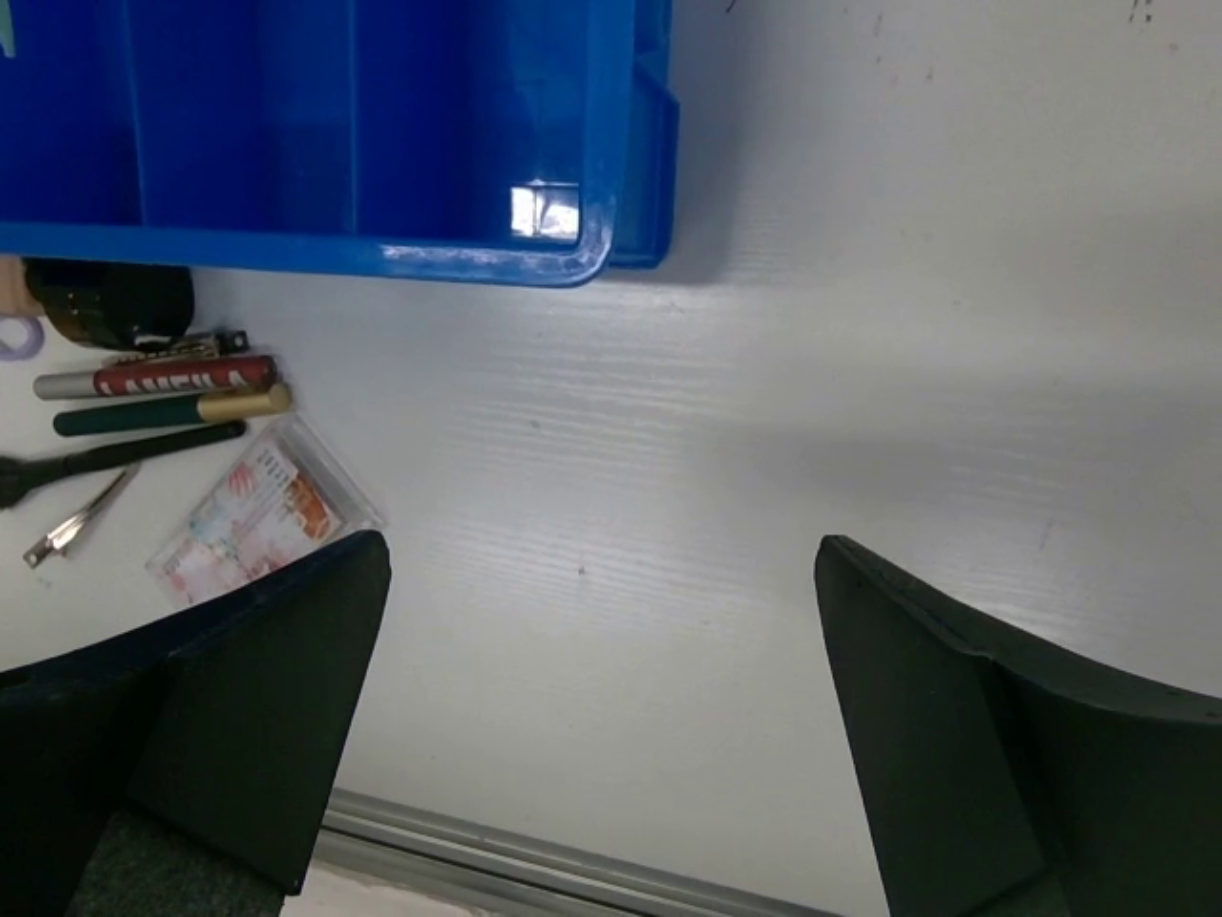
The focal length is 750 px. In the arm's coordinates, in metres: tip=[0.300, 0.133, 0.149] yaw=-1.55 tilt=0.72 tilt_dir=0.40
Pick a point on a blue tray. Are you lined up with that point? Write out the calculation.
Blue tray: at (482, 142)
Going straight down, the gripper lands at: (726, 431)
Error right in the picture ≈ -0.092 m
Error up in the picture ≈ 0.104 m
Picture right, in the arm's axes = (cos(yaw), sin(yaw)) = (cos(-1.55), sin(-1.55)) = (0.021, -1.000)
Picture up, in the arm's axes = (-sin(yaw), cos(yaw)) = (1.000, 0.021)
Move = error right × picture right + error up × picture up = -0.092 × (0.021, -1.000) + 0.104 × (1.000, 0.021) = (0.102, 0.094) m
Target = tip + move = (0.300, 0.133) + (0.102, 0.094) = (0.402, 0.227) m
Length of the move = √(0.102² + 0.094²) = 0.139 m
Lined up (within 0.02 m)? 0.139 ≥ 0.02, so no
